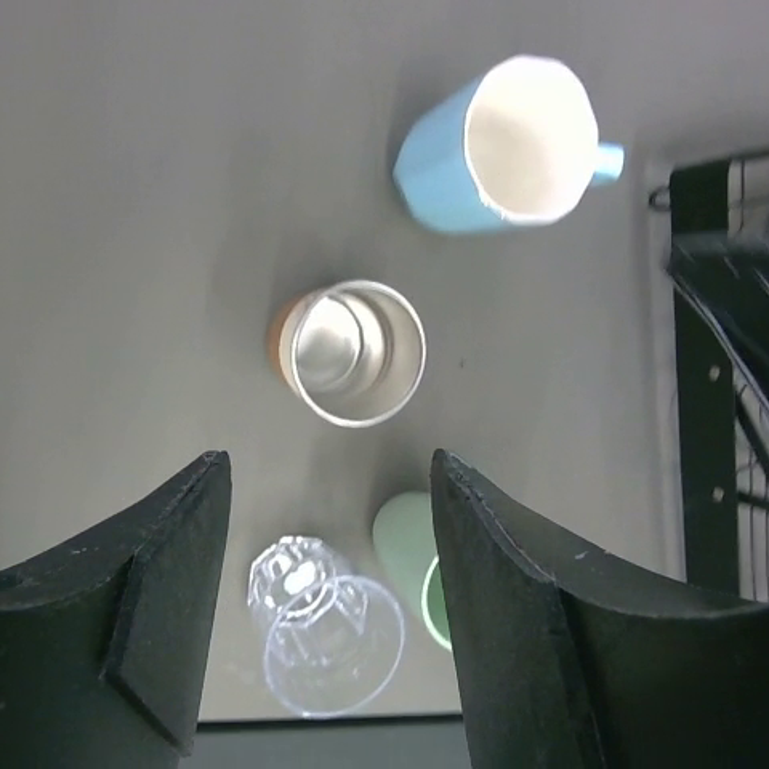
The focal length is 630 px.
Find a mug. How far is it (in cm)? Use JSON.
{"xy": [507, 156], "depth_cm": 32.3}
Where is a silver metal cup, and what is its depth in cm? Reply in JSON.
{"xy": [346, 345], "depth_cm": 41.6}
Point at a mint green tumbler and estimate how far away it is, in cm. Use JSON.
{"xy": [404, 529], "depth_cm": 38.6}
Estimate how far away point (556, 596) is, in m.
0.07
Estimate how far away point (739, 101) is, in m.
0.50
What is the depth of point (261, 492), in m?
0.41
